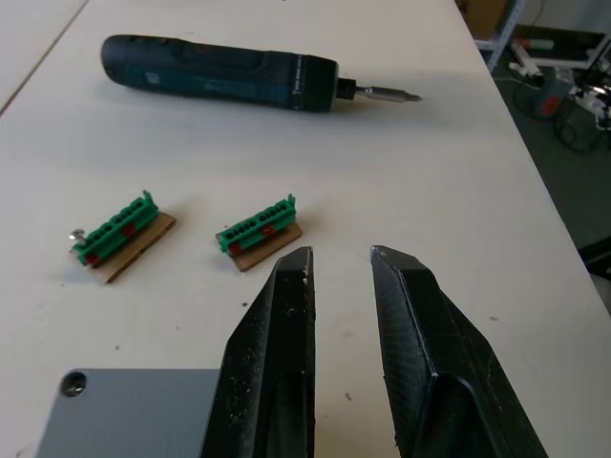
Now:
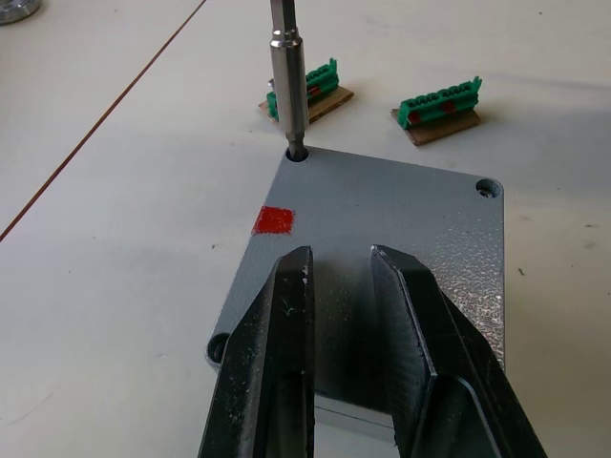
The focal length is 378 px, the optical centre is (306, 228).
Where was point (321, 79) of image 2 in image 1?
[135, 216]
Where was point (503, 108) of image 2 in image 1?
[323, 212]
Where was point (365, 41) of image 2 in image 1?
[187, 151]
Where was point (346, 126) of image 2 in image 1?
[170, 259]
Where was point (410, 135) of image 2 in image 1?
[235, 261]
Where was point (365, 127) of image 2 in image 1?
[190, 257]
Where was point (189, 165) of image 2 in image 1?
out of view
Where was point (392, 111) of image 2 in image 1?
[215, 236]
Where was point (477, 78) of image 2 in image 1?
[291, 196]
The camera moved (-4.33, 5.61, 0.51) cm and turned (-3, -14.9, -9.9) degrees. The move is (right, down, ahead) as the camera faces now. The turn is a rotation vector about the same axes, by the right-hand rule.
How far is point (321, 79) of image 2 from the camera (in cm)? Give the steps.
Match in image 1: (135, 216)
Lens distortion: small
Without the rotation = (135, 216) rotated by (3, 14.9, 9.9) degrees = (248, 179)
Shift in y = 179 - 79 = 100 px
Pixels from centre = 179 - 228 = -49 px
Depth = (focal length * move down - pixels from centre * move ahead) / shift = (378 * 5.61 - (-49) * 0.51) / 100 = (2120.58 - (-24.99)) / 100 = 2145.57 / 100 = 21.5 cm
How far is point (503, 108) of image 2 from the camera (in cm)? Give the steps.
Match in image 1: (323, 212)
Lens distortion: small
Without the rotation = (323, 212) rotated by (3, 14.9, 9.9) degrees = (429, 203)
Shift in y = 203 - 108 = 95 px
Pixels from centre = 203 - 228 = -25 px
Depth = (focal length * move down - pixels from centre * move ahead) / shift = (378 * 5.61 - (-25) * 0.51) / 95 = (2120.58 - (-12.75)) / 95 = 2133.33 / 95 = 22.5 cm
